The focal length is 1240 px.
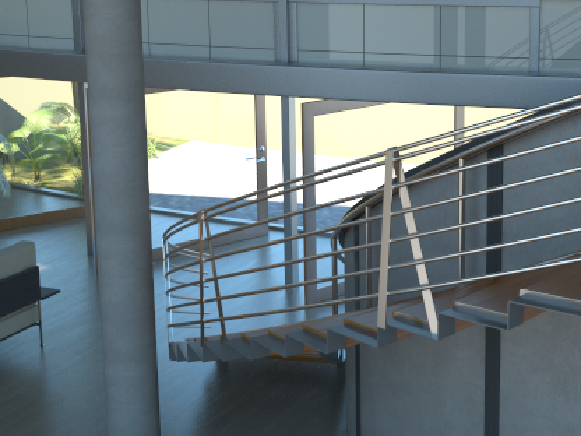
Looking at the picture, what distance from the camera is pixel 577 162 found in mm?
6097

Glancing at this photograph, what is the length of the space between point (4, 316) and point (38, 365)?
0.51 m

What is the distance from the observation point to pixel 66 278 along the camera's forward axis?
1300 cm

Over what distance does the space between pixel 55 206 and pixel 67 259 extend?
5.67 feet

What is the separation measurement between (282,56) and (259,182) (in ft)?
8.46

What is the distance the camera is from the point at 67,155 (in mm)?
15222

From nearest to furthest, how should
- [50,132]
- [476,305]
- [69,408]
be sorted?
[476,305] < [69,408] < [50,132]

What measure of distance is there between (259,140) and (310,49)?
8.05ft

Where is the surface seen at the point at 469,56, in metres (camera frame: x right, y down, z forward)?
(1.64, -1.47, 11.24)

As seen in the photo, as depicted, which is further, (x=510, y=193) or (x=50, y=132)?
(x=50, y=132)

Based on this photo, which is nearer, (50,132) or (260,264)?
(260,264)

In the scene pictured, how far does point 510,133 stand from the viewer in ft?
20.5

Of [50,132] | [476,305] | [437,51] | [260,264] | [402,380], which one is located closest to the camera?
[476,305]

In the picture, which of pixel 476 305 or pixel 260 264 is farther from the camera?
pixel 260 264

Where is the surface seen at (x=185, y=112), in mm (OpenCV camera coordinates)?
(-1146, -1150, 13464)

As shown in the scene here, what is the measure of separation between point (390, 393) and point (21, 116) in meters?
8.24

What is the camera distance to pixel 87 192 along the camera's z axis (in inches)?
537

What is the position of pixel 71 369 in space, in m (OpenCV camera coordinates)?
(-1.83, 1.27, 10.50)

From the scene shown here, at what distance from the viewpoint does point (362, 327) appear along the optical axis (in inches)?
227

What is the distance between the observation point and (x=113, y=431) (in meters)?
8.85

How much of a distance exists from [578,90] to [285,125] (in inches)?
117

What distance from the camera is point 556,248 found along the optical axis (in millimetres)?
6295

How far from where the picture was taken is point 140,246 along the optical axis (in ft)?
27.9
